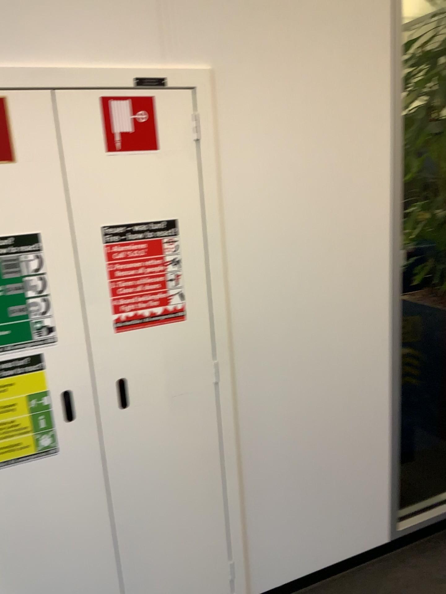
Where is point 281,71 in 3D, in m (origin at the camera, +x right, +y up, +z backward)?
(0.16, 0.60, -1.37)

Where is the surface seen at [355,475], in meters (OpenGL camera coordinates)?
(0.47, -0.66, -1.75)

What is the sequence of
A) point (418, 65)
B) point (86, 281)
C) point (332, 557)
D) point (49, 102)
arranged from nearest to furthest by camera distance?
point (49, 102), point (86, 281), point (332, 557), point (418, 65)

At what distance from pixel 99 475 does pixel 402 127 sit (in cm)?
203

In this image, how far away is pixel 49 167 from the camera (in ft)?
3.87

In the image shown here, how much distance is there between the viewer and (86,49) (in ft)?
3.86

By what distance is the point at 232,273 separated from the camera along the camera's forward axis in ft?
4.69

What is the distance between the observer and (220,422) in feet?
4.91

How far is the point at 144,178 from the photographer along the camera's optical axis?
1.27m

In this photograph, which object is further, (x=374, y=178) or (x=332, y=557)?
(x=332, y=557)

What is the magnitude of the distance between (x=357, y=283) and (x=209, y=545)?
37.6 inches

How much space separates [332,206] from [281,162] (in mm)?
220

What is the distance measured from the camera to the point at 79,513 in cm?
137

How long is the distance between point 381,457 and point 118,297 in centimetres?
112

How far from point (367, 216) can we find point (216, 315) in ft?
1.91

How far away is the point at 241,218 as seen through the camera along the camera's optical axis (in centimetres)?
141

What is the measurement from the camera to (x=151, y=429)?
1.41 meters

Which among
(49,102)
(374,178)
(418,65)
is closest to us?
(49,102)

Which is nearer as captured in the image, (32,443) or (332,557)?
(32,443)

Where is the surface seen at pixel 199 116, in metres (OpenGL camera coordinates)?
(-0.06, 0.45, -1.29)

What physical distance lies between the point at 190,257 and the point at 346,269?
53 cm

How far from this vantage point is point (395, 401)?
1.77 meters

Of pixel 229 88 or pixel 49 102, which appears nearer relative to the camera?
pixel 49 102
